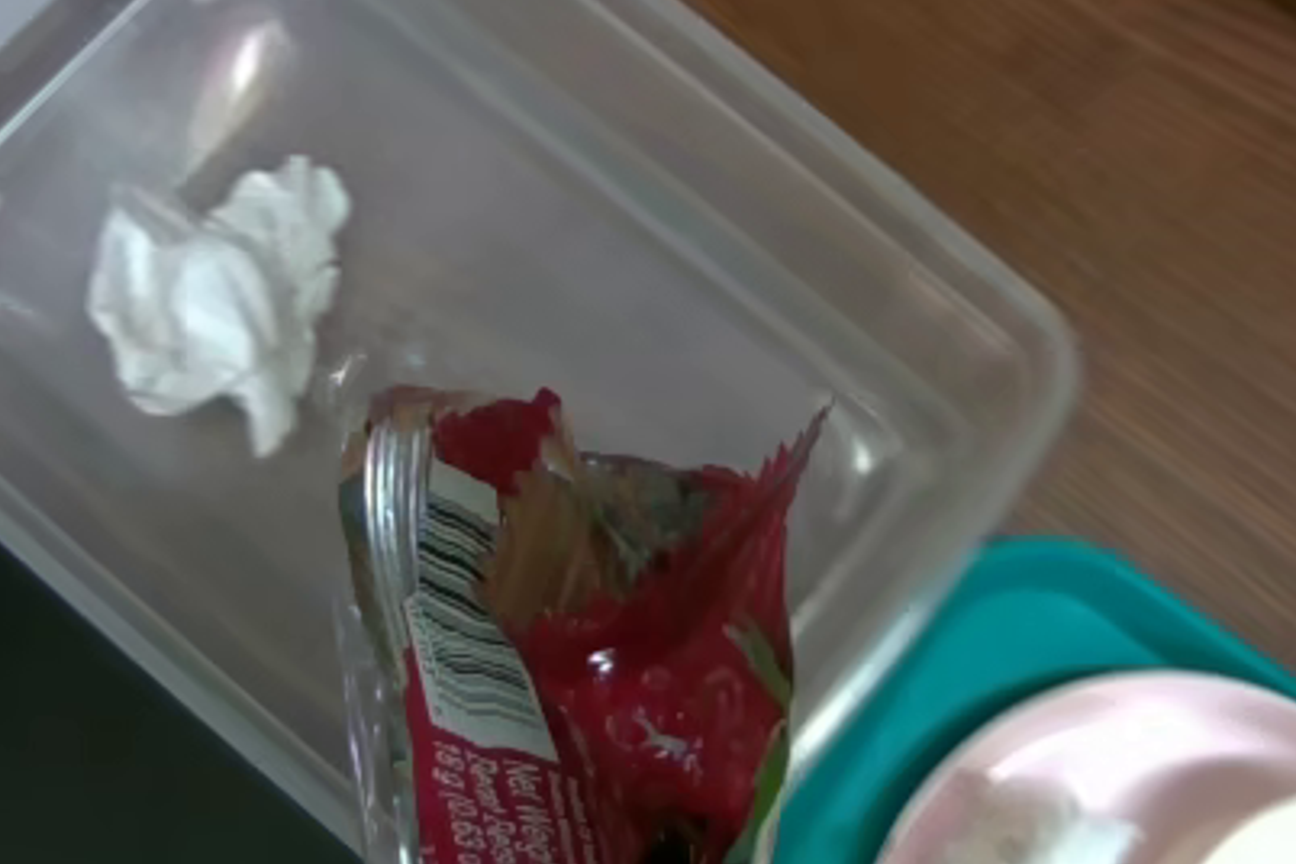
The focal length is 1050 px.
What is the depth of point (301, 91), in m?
0.341
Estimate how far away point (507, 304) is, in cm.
33.2
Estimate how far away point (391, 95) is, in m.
0.342
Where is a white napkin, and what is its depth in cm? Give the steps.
Location: (211, 285)
Opposite edges: (99, 253), (319, 318)
Size in pixels = sqrt((319 - 99)^2 + (318 - 253)^2) = 229 px
Real size ≈ 6.1 cm
Depth = focal length * real size / size in pixels = 1050 * 6.1 / 229 = 28.0 cm
